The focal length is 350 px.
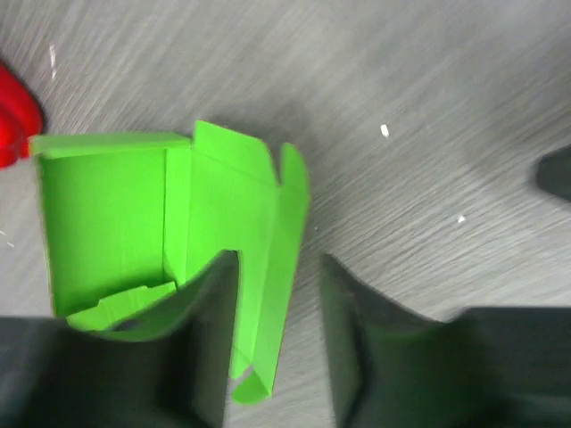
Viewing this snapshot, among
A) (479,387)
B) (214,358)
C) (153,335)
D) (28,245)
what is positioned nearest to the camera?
(479,387)

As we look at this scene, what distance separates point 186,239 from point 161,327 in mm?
167

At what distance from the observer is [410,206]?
19.3 cm

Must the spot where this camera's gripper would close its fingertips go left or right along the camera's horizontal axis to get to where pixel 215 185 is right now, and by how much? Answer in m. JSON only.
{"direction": "left", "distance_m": 0.039}

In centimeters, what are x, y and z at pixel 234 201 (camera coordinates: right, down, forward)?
(-3.0, -0.9, 20.3)

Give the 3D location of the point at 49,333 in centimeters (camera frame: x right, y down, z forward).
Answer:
(-2.3, 1.1, 3.4)

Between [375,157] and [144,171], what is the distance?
0.448 ft

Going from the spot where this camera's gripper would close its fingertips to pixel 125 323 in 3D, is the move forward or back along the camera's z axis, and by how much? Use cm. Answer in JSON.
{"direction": "back", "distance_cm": 7.5}

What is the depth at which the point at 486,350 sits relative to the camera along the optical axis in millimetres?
32

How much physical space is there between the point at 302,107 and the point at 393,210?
78mm

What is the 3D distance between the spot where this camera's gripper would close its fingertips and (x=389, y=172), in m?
0.085

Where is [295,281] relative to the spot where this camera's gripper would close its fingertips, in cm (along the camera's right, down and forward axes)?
(1.0, 2.6, 8.6)

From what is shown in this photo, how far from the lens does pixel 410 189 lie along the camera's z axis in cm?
19.0

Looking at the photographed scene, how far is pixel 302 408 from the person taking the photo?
26.8 centimetres

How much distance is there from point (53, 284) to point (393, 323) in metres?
0.205

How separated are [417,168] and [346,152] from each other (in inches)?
1.54

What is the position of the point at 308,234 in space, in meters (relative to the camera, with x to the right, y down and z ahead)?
(0.014, 0.012, 0.221)

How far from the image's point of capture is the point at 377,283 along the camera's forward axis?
0.214 m

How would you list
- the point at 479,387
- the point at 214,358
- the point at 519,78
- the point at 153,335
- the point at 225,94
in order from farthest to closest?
the point at 225,94 → the point at 519,78 → the point at 214,358 → the point at 153,335 → the point at 479,387

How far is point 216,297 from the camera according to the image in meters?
0.095

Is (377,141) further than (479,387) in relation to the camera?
Yes

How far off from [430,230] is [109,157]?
183mm

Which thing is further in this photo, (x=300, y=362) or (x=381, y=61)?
(x=300, y=362)

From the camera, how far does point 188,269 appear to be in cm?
24.0

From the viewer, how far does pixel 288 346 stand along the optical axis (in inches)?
9.98

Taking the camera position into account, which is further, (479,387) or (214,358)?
(214,358)

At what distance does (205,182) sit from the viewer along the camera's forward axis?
212 millimetres
